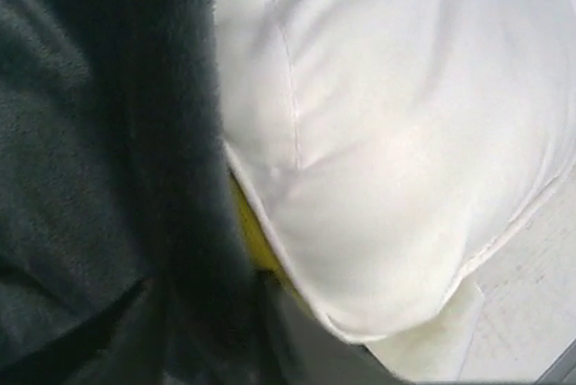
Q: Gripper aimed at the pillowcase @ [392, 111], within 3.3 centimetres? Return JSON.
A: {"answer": false}
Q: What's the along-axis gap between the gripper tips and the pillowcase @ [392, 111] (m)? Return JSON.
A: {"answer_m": 0.026}
